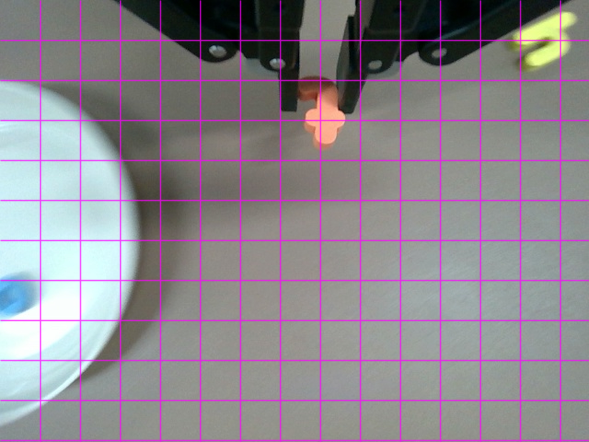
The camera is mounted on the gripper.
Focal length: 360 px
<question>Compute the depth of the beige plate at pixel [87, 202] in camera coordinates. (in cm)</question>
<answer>22.0 cm or so.</answer>
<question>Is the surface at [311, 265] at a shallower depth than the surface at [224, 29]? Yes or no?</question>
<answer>no</answer>
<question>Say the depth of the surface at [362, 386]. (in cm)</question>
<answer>Roughly 20.7 cm.</answer>
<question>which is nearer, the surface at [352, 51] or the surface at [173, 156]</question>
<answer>The nearer one is the surface at [352, 51].</answer>
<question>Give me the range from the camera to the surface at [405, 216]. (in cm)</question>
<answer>It's about 21.2 cm away.</answer>
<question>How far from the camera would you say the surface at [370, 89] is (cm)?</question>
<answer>It's about 21.9 cm away.</answer>
